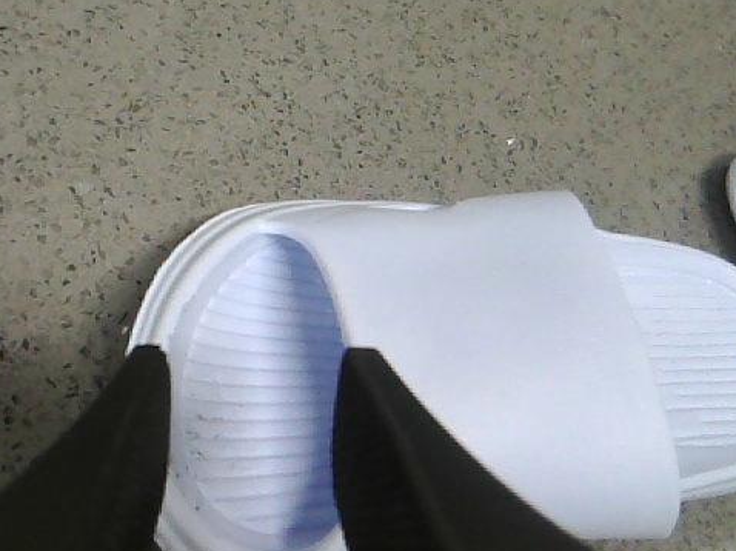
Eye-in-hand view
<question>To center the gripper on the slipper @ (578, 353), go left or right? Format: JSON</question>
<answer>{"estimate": "right"}</answer>
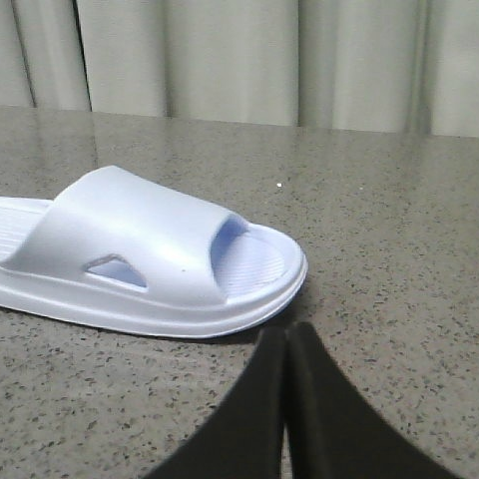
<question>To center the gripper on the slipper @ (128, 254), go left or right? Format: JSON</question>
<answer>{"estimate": "left"}</answer>
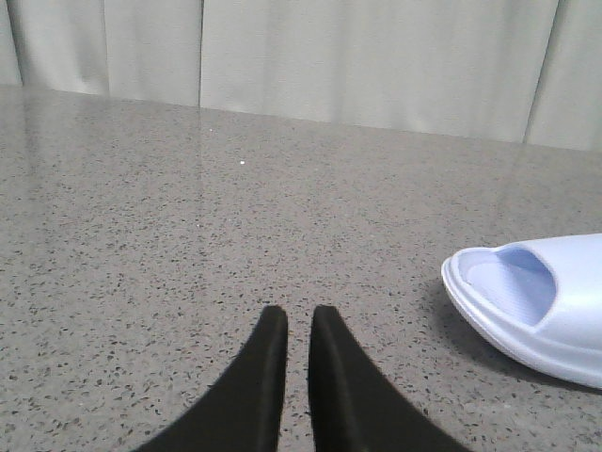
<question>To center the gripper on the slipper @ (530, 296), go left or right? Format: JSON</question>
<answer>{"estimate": "right"}</answer>
